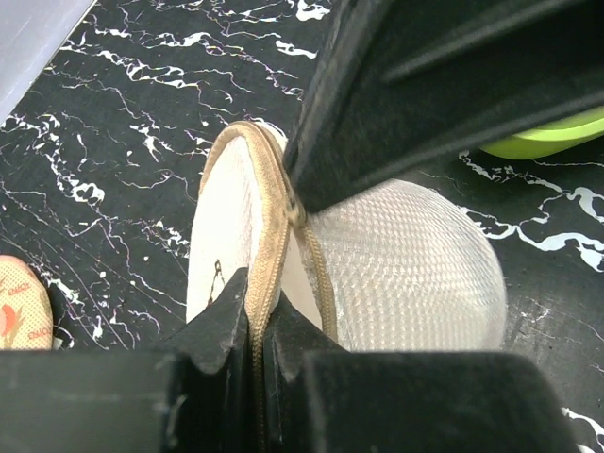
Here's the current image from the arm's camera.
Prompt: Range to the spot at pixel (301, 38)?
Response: 0.447 m, roughly.

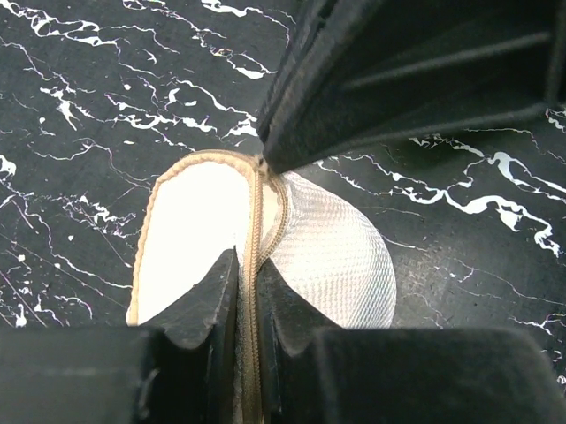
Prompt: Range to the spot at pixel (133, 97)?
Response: 0.361 m, roughly.

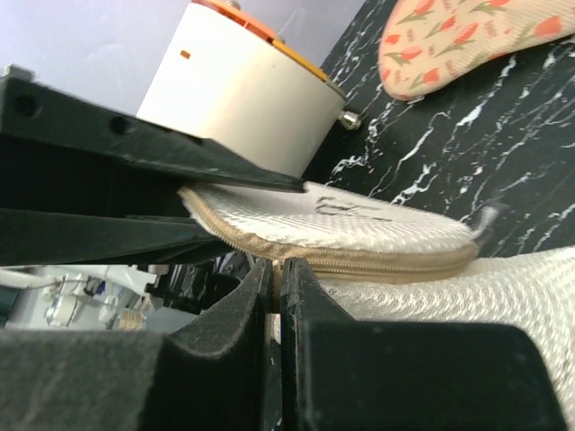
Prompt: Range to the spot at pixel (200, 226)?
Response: 0.168 m, roughly.

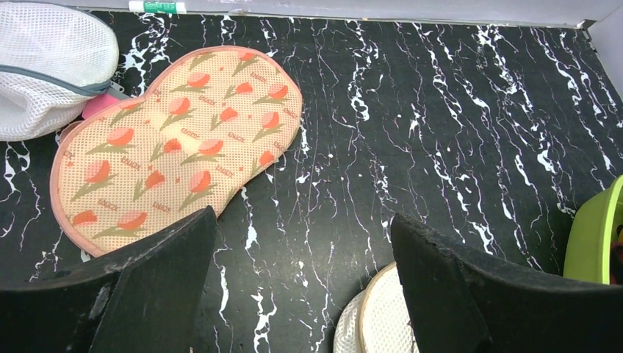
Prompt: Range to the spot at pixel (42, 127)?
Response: 0.340 m, roughly.

